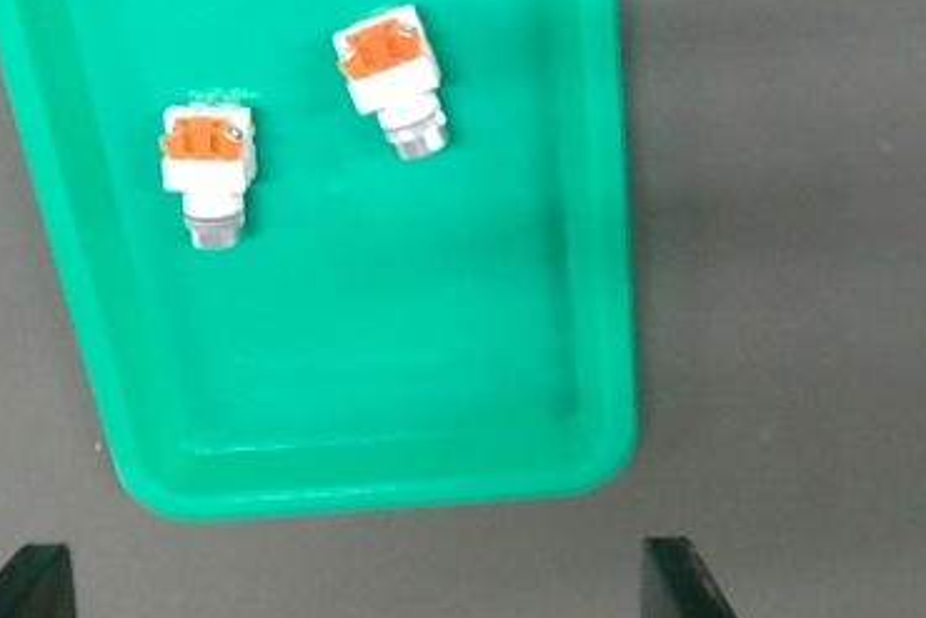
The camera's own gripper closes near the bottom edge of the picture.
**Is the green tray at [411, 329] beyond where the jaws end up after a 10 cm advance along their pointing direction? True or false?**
True

